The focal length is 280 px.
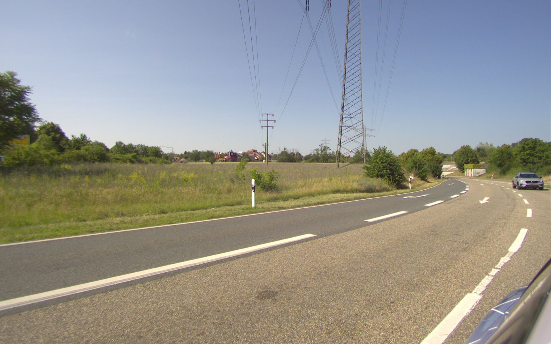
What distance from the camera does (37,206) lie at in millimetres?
9063

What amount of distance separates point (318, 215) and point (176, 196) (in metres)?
6.79

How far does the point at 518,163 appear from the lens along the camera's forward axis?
76.1 meters

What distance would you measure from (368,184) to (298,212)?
13.7m

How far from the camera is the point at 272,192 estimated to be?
51.6 feet

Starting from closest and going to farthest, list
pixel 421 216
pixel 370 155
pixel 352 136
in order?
pixel 421 216 → pixel 370 155 → pixel 352 136

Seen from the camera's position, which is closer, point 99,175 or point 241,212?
point 241,212

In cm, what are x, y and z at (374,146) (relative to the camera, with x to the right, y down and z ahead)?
(1102, -227, 3059)

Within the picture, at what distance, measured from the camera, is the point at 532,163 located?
201 feet

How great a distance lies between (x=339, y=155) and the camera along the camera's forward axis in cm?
6369

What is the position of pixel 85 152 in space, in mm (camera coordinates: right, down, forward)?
(-32276, -2693, 49482)

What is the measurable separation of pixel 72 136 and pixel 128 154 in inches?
879

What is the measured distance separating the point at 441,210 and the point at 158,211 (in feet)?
34.3

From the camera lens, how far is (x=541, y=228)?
24.9ft

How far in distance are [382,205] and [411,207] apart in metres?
1.23

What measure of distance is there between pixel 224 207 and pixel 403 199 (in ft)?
31.7

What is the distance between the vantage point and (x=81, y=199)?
11091 millimetres

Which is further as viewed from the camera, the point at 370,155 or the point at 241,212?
the point at 370,155

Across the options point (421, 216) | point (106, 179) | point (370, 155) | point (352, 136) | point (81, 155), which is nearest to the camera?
point (421, 216)

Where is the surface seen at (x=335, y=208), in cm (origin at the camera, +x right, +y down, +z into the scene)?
(250, 152, 1118)

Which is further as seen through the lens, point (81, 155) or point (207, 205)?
point (81, 155)

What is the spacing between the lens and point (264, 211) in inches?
403

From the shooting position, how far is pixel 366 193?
62.9ft
